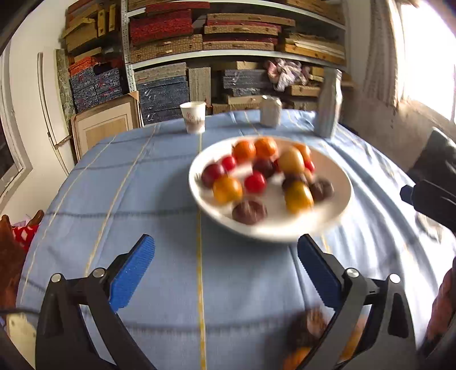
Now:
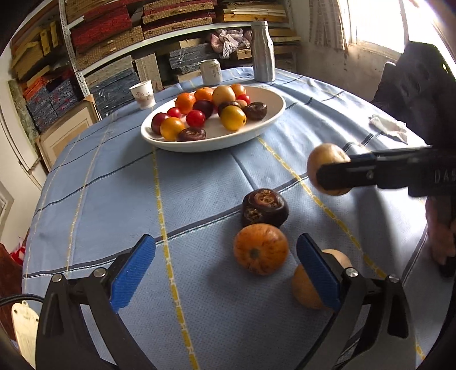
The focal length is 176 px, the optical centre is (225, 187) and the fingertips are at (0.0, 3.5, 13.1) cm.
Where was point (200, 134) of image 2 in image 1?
[261, 215]
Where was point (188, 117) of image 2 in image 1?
[248, 182]
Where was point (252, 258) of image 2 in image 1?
out of view
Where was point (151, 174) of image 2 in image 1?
[193, 243]
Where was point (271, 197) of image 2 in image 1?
[319, 319]
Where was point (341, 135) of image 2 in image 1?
[392, 237]
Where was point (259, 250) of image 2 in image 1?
out of view
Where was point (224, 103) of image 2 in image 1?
[291, 174]
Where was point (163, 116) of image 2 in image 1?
[219, 169]
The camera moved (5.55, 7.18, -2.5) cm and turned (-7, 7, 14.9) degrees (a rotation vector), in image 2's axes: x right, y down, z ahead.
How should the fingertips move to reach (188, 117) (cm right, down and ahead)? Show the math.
Same point in image 1: (248, 182)
Lens distortion: too large to triangulate
Depth by eye ≈ 26.6 cm
Right of the camera ≈ -6.0 cm
Down from the camera ≈ -11.4 cm
Offset = (right, down, depth) - fingertips = (-6.0, -11.4, 26.6) - (0.0, 3.5, 13.1) = (-6.0, -14.9, 13.5) cm
Between the fingers? no
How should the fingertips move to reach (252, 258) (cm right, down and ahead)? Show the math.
Same point in image 1: out of view, so can't triangulate
Depth by eye ≈ 11.3 cm
Right of the camera ≈ 1.9 cm
Down from the camera ≈ 4.9 cm
Offset = (right, down, depth) - fingertips = (1.9, 4.9, 11.3) - (0.0, 3.5, 13.1) = (1.9, 1.4, -1.8) cm
Between the fingers? yes
